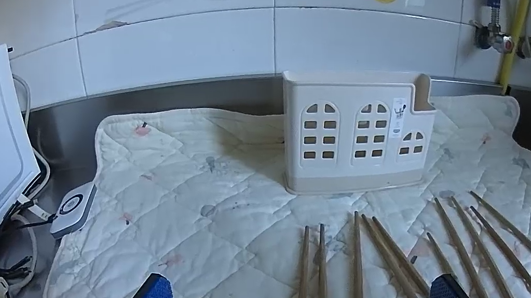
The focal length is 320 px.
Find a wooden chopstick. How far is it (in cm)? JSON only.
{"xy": [518, 234], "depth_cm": 32.3}
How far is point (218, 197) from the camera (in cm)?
39.4
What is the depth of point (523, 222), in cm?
34.8
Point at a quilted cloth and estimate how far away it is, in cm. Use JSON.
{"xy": [192, 203], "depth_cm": 38.0}
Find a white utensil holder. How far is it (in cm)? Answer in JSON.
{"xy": [356, 131], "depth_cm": 36.6}
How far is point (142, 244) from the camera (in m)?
0.32
